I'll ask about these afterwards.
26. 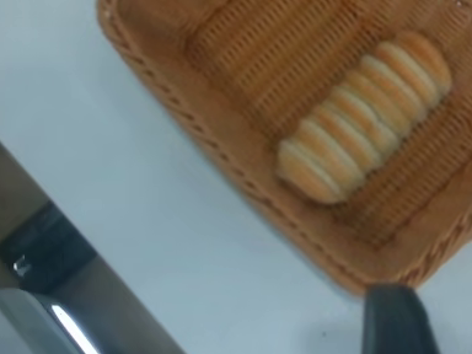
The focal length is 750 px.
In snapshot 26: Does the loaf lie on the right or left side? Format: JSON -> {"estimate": "right"}
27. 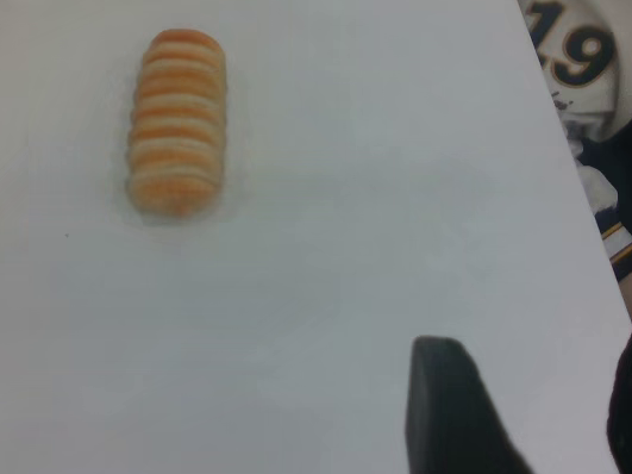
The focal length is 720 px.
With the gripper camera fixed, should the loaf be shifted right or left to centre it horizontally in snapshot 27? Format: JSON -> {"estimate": "right"}
